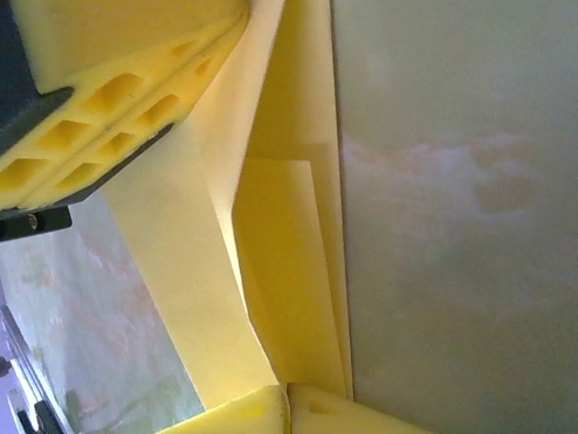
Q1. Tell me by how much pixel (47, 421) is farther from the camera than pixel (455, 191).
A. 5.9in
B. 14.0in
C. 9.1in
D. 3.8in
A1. B

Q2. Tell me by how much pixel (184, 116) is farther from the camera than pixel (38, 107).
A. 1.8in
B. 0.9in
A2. A

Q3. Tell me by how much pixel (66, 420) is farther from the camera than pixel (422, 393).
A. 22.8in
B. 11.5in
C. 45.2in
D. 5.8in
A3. B

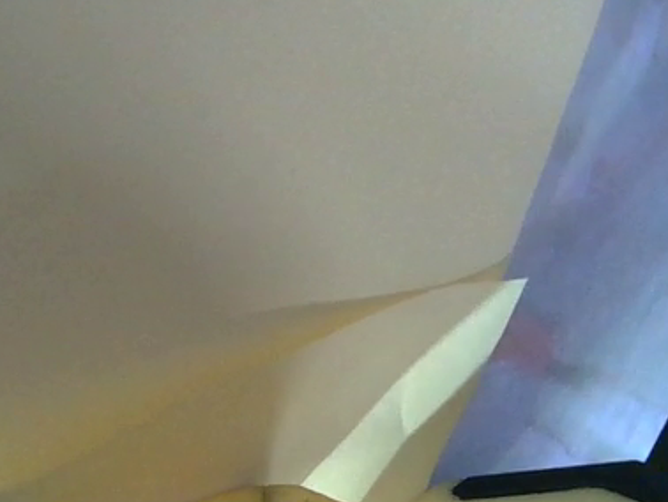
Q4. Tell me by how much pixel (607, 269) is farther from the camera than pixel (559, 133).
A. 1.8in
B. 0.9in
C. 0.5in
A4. A

